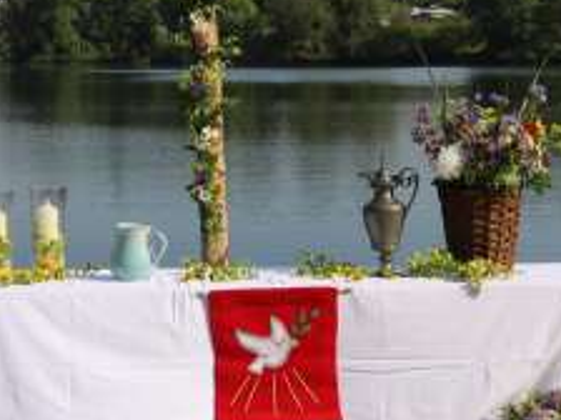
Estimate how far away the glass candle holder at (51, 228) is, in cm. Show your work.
Edge pixels: (47, 189), (49, 278)
Physical size ≈ 38.1 cm
Size in the image = √((49 − 47)² + (278 − 189)²) = 89 px
Focal length ≈ 1490 px
Distance = focal length × physical size ÷ size in the image = 1490 × 38.1 ÷ 89 = 637.9 cm
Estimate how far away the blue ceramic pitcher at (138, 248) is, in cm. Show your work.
Edge pixels: (135, 222), (135, 282)
Physical size ≈ 25.4 cm
Size in the image = 282 − 222 = 60 px
Distance = focal length × physical size ÷ size in the image = 1490 × 25.4 ÷ 60 = 630.8 cm
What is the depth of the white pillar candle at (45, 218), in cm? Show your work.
Edge pixels: (44, 196), (48, 246)
Physical size ≈ 21.2 cm
Size in the image = √((48 − 44)² + (246 − 196)²) = 50 px
Distance = focal length × physical size ÷ size in the image = 1490 × 21.2 ÷ 50 = 631.8 cm
